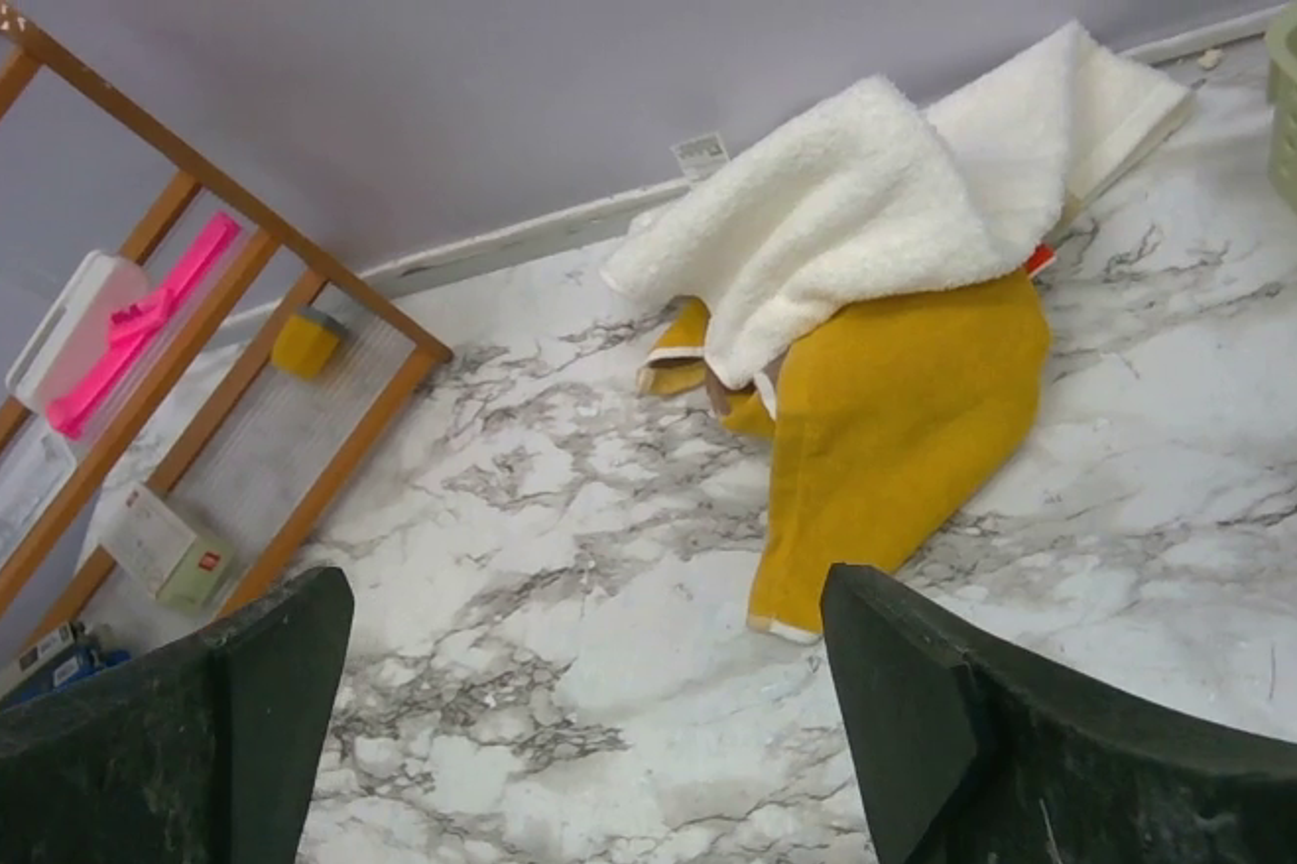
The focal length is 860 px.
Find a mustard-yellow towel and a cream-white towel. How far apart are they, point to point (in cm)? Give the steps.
Mustard-yellow towel: pixel (912, 378), depth ≈ 37.9 cm
Cream-white towel: pixel (888, 197), depth ≈ 37.1 cm
Gap across the image ≈ 7.9 cm
Depth gap = 37.9 - 37.1 = 0.8 cm
Total distance = sqrt(gap across the image^2 + depth gap^2) = sqrt(7.9^2 + 0.8^2) = 7.9 cm
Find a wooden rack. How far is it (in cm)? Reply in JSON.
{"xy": [38, 54], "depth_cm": 36.2}
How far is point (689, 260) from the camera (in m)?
0.433
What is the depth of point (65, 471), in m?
0.477
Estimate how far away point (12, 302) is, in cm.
75.0
